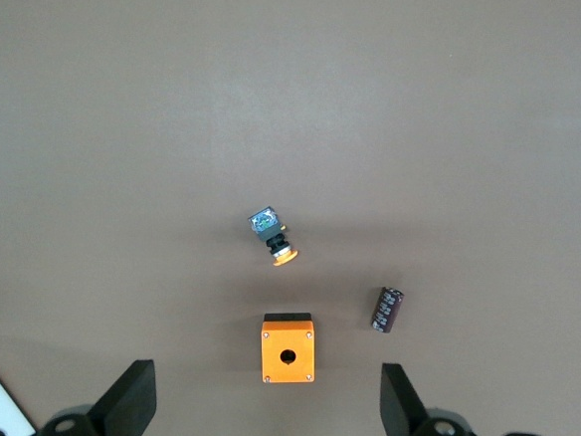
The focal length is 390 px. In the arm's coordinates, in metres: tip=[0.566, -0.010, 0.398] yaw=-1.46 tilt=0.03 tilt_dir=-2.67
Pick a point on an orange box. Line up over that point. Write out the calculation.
Orange box: at (289, 335)
Spot straight below the gripper: (283, 236)
Gap right in the picture: about 0.006 m
Gap up in the picture: about -0.131 m
Picture right, in the arm's axes = (cos(yaw), sin(yaw)) = (cos(-1.46), sin(-1.46)) = (0.111, -0.994)
Picture up, in the arm's axes = (-sin(yaw), cos(yaw)) = (0.994, 0.111)
Move = gap right * picture right + gap up * picture up = 0.006 * (0.111, -0.994) + (-0.131) * (0.994, 0.111) = (-0.130, -0.021) m
Goal = tip + move = (0.566, -0.010) + (-0.130, -0.021) = (0.436, -0.031) m
Length of the move = sqrt((-0.130)^2 + (-0.021)^2) = 0.132 m
Lined up to begin with (within 0.02 m)? 0.132 >= 0.02, so no
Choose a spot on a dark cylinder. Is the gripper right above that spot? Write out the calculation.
Dark cylinder: at (390, 298)
Spot straight below the gripper: (283, 236)
Gap right in the picture: about 0.153 m
Gap up in the picture: about -0.093 m
Picture right, in the arm's axes = (cos(yaw), sin(yaw)) = (cos(-1.46), sin(-1.46)) = (0.111, -0.994)
Picture up, in the arm's axes = (-sin(yaw), cos(yaw)) = (0.994, 0.111)
Move = gap right * picture right + gap up * picture up = 0.153 * (0.111, -0.994) + (-0.093) * (0.994, 0.111) = (-0.075, -0.162) m
Goal = tip + move = (0.566, -0.010) + (-0.075, -0.162) = (0.491, -0.172) m
Length of the move = sqrt((-0.075)^2 + (-0.162)^2) = 0.179 m
Lined up (within 0.02 m)? 0.179 >= 0.02, so no
